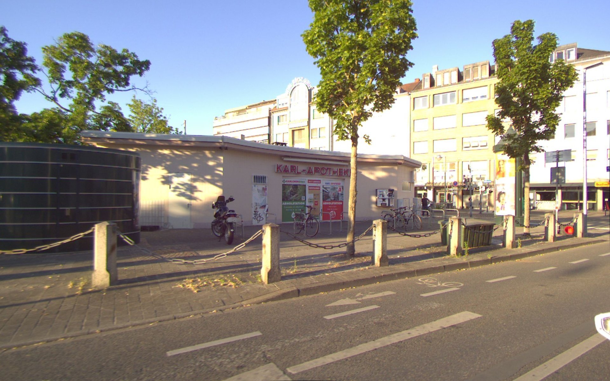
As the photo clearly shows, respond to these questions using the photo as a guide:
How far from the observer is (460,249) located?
29.5 ft

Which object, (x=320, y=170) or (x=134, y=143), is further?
(x=320, y=170)

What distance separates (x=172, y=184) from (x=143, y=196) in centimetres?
129

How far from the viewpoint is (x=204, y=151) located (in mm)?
14133

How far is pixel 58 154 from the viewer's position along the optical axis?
7.97m

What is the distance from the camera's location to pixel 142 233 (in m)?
11.8

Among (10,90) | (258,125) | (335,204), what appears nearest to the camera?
(10,90)

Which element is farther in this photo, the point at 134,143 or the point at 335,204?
the point at 335,204

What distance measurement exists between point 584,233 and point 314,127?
45.7 m

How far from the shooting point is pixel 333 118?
7.68 meters

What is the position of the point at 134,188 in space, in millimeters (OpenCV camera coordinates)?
(-5301, -135, 9612)

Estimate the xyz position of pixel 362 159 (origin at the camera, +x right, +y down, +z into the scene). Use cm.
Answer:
(349, -202, 1962)

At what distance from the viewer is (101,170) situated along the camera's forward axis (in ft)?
27.9

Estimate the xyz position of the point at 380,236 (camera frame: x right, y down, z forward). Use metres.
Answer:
(1.70, 0.96, 7.22)

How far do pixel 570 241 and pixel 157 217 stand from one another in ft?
53.9

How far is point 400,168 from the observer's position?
2103 cm

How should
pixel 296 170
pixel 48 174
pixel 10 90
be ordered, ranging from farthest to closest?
1. pixel 296 170
2. pixel 10 90
3. pixel 48 174

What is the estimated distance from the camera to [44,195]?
7.83 m

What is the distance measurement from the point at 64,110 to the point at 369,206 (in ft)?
65.4

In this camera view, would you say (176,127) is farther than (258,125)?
No

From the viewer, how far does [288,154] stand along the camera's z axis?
16976mm

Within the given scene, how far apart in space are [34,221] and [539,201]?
150 ft

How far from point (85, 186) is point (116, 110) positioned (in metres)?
14.6
